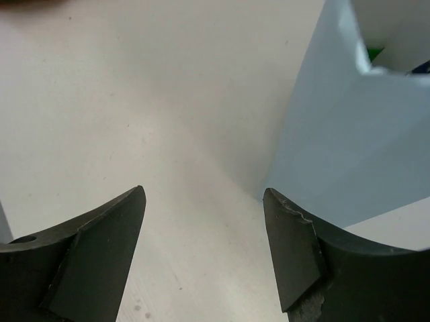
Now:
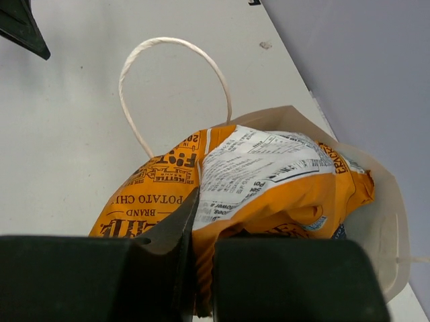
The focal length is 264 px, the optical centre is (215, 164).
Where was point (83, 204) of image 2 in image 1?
[134, 157]
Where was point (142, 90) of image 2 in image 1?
[149, 27]
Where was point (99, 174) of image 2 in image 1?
[139, 123]
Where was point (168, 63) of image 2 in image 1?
out of view
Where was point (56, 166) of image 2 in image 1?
[86, 126]
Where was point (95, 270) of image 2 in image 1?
on the gripper
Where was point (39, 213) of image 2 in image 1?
[88, 180]
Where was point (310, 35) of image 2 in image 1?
out of view
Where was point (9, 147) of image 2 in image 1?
[22, 121]
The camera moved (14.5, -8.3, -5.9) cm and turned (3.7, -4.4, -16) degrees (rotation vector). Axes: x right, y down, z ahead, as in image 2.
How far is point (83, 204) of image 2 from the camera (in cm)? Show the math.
Same point in image 1: (134, 157)
Lens distortion: small
With the camera's turn undone = (134, 157) rotated by (-3.7, 4.4, 16) degrees = (158, 155)
Disparity in x = 158 - 83 = 75 px
Pixels from centre = 158 - 215 = -57 px
Depth = (focal length · move right - pixels from centre · move ahead) / disparity = (264 · 14.5 - (-57) · (-5.9)) / 75 = (3828 - 336.3) / 75 = 3491.7 / 75 = 46.6 cm
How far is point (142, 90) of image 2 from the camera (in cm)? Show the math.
Same point in image 1: (149, 27)
Lens distortion: small
With the camera's turn undone = (149, 27) rotated by (-3.7, 4.4, 16) degrees = (208, 40)
Disparity in x = 208 - 142 = 66 px
Pixels from centre = 208 - 215 = -7 px
Depth = (focal length · move right - pixels from centre · move ahead) / disparity = (264 · 14.5 - (-7) · (-5.9)) / 66 = (3828 - 41.3) / 66 = 3786.7 / 66 = 57.4 cm
